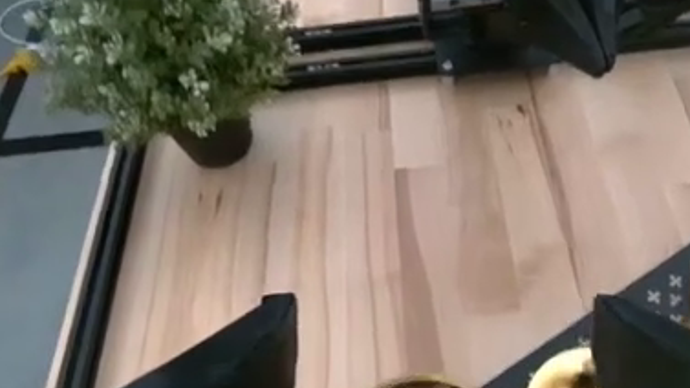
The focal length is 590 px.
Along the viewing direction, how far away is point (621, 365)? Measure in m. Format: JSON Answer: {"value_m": 0.09}
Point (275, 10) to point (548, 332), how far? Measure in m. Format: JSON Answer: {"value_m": 0.33}
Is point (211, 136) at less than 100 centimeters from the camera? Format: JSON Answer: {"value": true}
